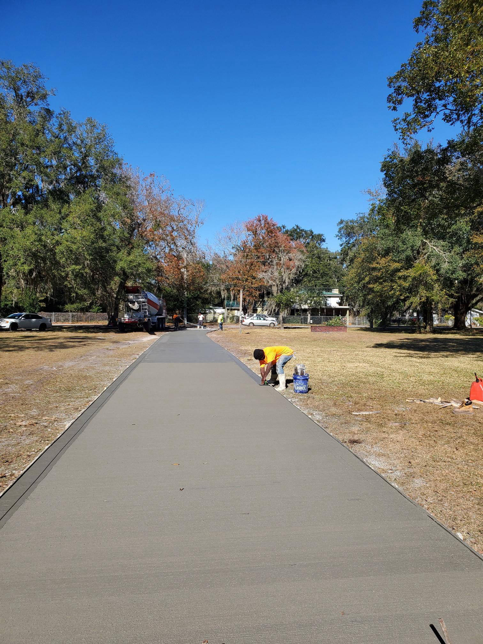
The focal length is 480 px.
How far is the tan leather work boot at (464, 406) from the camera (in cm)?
850.0
